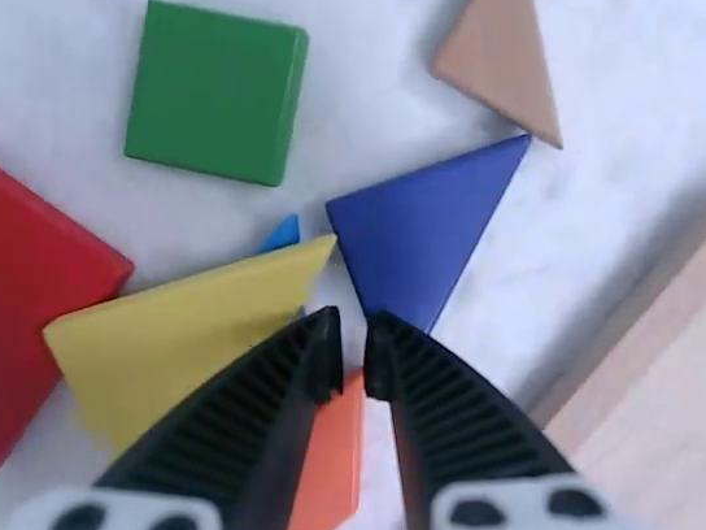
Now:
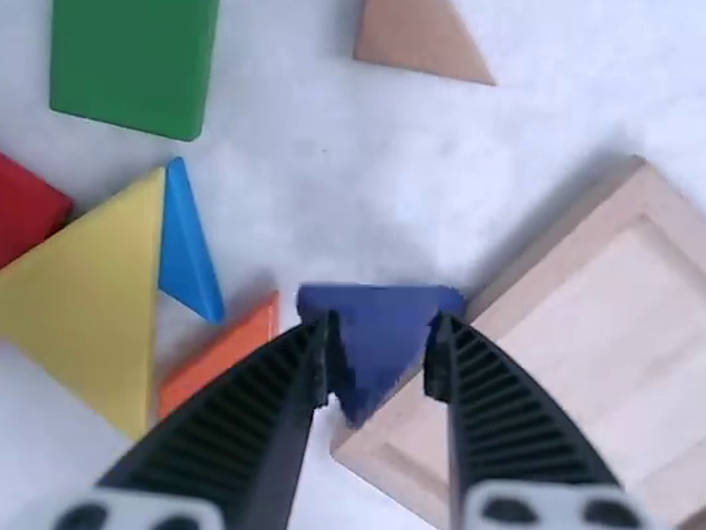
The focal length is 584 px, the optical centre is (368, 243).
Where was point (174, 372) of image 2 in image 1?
hidden
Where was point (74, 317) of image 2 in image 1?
[126, 390]
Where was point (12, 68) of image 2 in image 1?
[87, 121]
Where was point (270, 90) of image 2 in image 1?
[350, 134]
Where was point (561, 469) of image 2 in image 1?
on the gripper
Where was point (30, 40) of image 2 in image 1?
[109, 93]
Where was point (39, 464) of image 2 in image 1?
out of view
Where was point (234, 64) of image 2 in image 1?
[314, 109]
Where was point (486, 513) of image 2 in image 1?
on the gripper
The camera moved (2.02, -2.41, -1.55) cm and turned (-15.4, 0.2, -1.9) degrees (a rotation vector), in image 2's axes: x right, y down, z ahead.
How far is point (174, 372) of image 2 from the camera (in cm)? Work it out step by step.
In image 1: hidden, so can't triangulate
Depth by eye ≈ 17.3 cm
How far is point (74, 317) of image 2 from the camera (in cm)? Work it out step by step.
In image 1: (126, 390)
Lens distortion: small
Corrected for the turn = (126, 390) rotated by (15.4, -0.2, 1.9) degrees = (128, 222)
Disparity in y = 222 − 317 = -95 px
Pixels from centre = 222 − 243 = -21 px
Depth = (focal length × move down − pixels from centre × move ahead) ÷ disparity = (584 × (-2.41) − (-21) × (-1.55)) ÷ (-95) = (-1407.44 − 32.55) ÷ (-95) = -1439.99 ÷ (-95) = 15.2 cm
